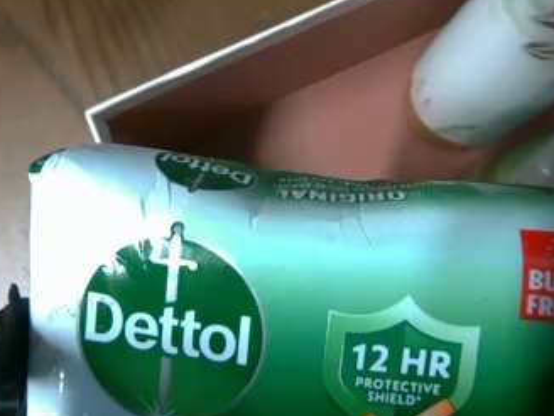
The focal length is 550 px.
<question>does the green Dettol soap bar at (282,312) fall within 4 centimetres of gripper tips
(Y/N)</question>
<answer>Y</answer>
